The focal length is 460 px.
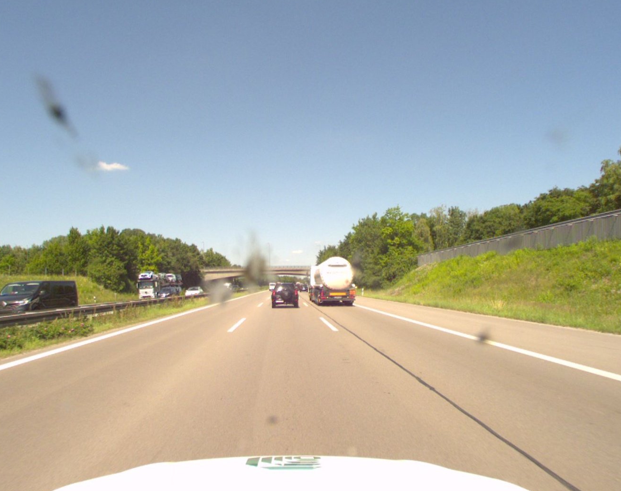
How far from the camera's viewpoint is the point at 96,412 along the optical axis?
17.3 ft

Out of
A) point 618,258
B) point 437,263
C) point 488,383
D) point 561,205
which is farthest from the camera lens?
point 561,205

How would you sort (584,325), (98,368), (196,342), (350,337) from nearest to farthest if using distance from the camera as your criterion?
1. (98,368)
2. (196,342)
3. (350,337)
4. (584,325)

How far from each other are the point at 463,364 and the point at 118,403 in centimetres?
609

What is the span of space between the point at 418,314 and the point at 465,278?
62.2 ft

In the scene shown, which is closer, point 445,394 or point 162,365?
point 445,394

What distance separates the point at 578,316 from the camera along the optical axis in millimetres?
17043

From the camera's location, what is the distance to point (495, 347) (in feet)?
36.4

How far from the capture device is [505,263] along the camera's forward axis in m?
36.8

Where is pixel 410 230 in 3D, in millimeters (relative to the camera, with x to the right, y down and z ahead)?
(13787, -2012, 66934)

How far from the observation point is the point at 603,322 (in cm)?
1569

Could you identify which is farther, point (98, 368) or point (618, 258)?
point (618, 258)

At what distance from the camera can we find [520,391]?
645 centimetres

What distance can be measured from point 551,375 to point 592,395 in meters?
1.37

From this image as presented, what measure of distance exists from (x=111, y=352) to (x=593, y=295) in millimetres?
20699

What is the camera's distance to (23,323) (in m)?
12.5

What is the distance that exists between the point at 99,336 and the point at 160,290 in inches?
2193

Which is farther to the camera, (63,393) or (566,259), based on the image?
(566,259)

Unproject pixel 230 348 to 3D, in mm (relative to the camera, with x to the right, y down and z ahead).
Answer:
(-1969, 2451, 10813)

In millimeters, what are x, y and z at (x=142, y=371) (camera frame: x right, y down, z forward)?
(-3004, 2208, 7805)

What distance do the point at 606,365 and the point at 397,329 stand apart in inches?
287

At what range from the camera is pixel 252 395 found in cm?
611

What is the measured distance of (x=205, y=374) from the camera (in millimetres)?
7624
